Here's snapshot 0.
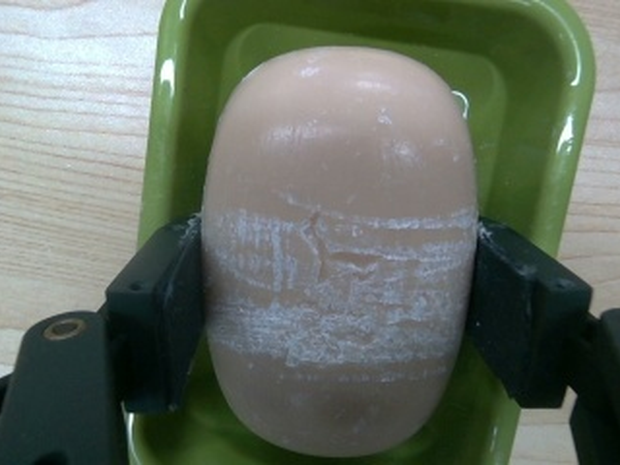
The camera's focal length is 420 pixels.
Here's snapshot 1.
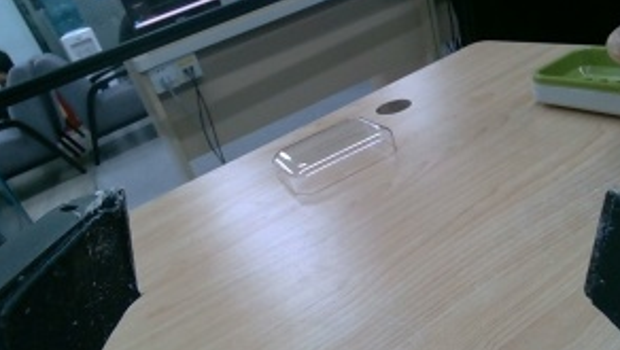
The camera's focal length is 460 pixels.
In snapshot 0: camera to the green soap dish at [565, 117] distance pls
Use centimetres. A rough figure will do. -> around 9 cm
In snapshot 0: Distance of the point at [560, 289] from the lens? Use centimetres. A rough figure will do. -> around 7 cm
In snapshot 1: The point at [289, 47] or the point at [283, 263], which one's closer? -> the point at [283, 263]
